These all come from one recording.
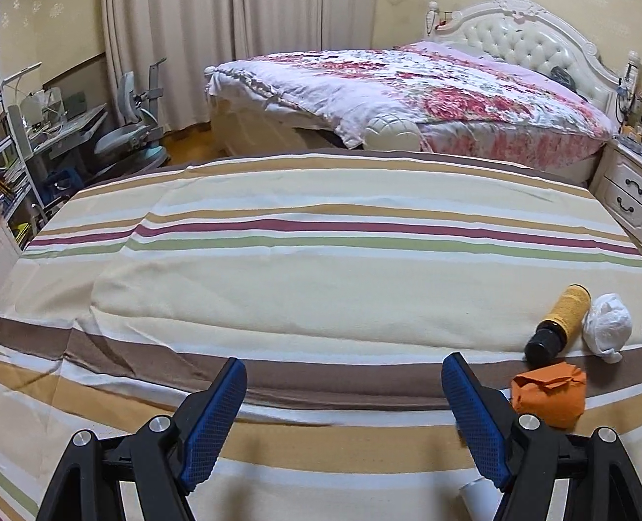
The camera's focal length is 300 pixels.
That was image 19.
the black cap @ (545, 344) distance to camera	0.130 m
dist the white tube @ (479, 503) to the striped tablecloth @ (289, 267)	0.182 m
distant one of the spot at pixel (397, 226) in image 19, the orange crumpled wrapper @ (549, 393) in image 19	the spot at pixel (397, 226) in image 19
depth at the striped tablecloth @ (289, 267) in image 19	0.208 m
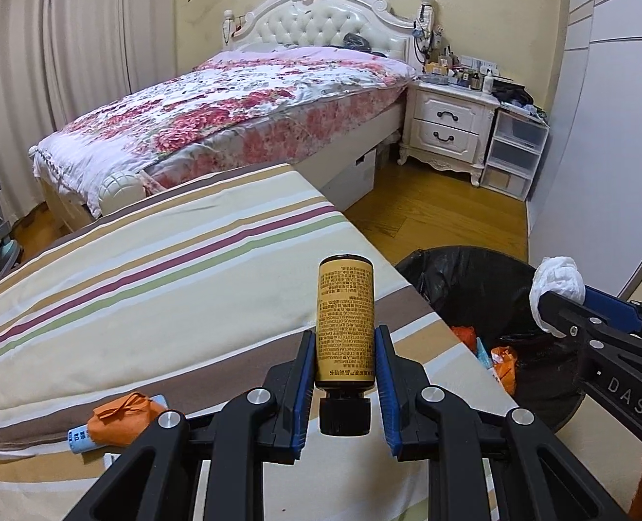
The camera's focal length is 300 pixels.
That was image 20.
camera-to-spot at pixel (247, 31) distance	2.042 m
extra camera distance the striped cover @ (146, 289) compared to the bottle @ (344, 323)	0.131 m
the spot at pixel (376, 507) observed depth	0.117 m
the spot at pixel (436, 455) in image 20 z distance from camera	0.057 m
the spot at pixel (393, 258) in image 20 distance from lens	1.179 m
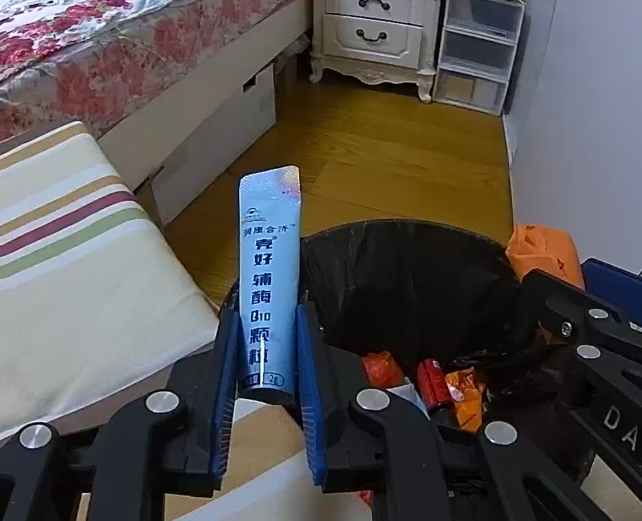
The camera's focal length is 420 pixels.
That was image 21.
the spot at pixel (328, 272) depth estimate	0.321 m
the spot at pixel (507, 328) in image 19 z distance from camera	0.160 m
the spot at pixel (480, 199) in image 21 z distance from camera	1.245 m
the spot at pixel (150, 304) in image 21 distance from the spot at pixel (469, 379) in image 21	0.278 m
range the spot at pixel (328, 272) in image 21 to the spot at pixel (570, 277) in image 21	0.196 m
